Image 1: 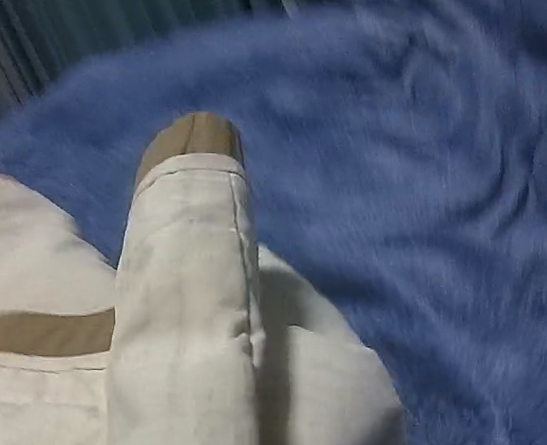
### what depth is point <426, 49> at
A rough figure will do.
50 centimetres

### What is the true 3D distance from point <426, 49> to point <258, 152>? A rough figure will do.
23 centimetres

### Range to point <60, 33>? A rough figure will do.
209 centimetres

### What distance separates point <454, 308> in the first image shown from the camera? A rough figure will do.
25 centimetres

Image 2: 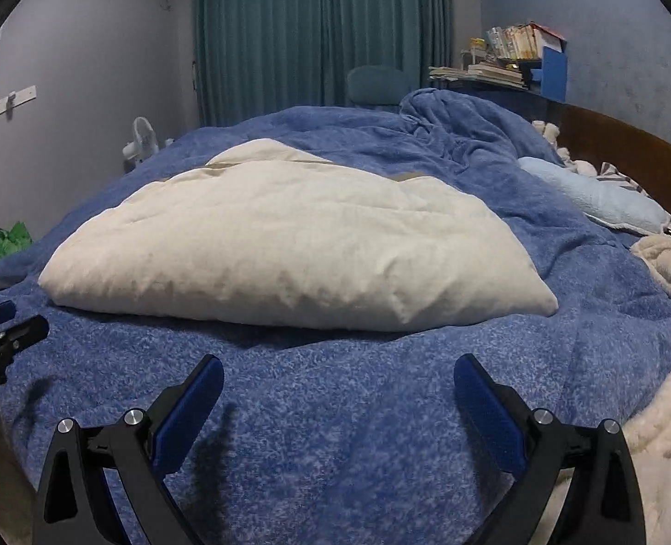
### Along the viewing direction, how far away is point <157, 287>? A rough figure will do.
19 centimetres

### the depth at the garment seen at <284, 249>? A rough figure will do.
20 centimetres

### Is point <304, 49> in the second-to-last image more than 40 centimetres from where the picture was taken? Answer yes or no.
yes

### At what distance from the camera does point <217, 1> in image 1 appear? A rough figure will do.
196 centimetres

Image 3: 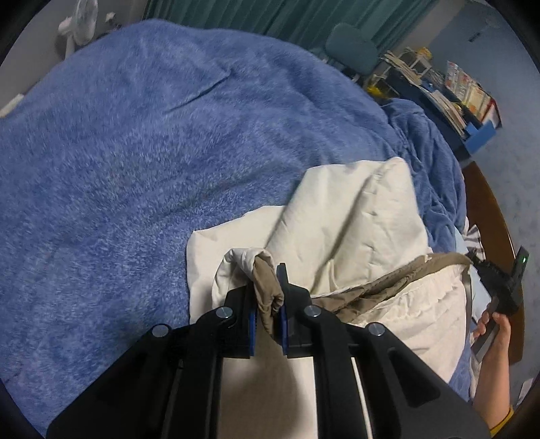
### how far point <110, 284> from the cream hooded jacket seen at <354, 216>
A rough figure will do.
25 centimetres

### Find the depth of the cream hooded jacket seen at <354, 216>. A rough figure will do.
21 centimetres

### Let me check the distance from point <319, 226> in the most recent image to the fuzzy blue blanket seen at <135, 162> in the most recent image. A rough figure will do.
20 centimetres

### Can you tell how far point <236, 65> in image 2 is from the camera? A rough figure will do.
193 centimetres

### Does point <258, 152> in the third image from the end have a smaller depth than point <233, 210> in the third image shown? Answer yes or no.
no

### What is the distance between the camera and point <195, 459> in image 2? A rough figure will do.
9 centimetres

